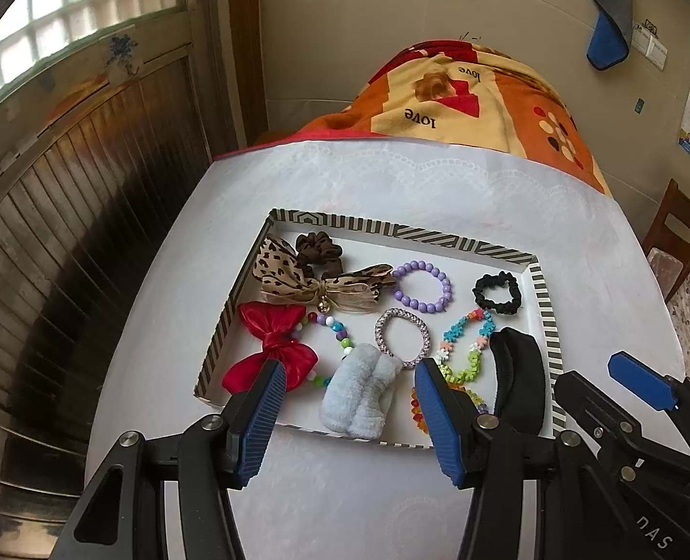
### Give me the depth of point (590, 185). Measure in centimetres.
Depth: 39.6 centimetres.

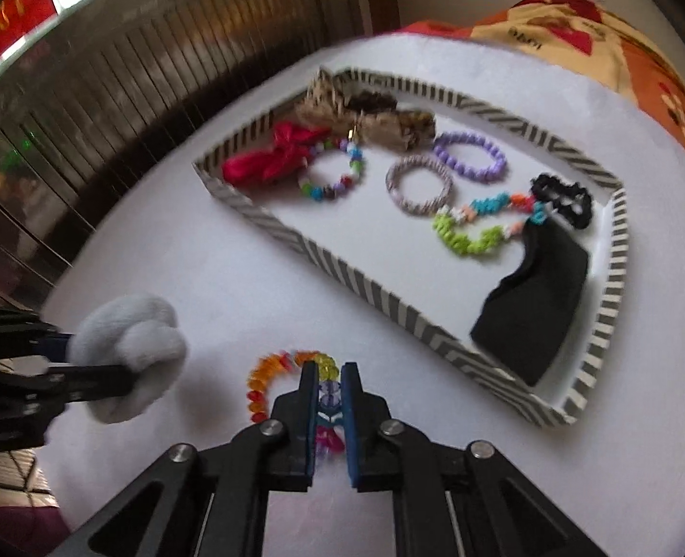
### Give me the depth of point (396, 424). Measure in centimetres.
Depth: 7.7 centimetres.

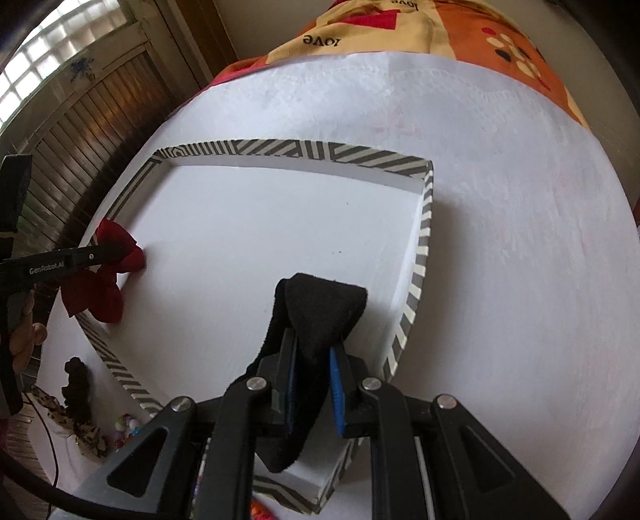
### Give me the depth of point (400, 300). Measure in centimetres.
Depth: 14.4 centimetres.

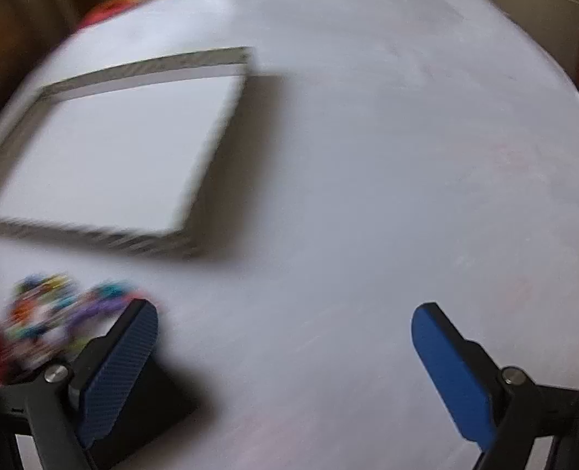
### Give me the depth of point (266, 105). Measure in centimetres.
Depth: 30.2 centimetres.

